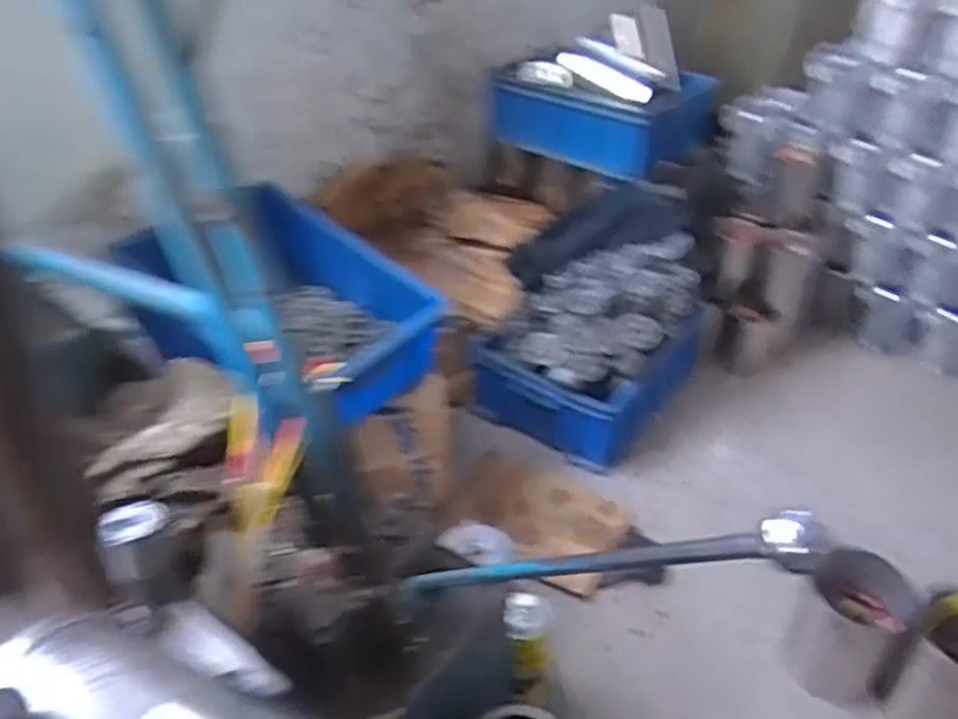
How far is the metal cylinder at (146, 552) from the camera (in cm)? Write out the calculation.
Edges: (150, 499), (150, 605)
Actual size ~ 7.9 cm
Size in pixels = 605 - 499 = 106 px
Focal length ~ 790 px
Distance = focal length * actual size / size in pixels = 790 * 7.9 / 106 = 58.9 cm
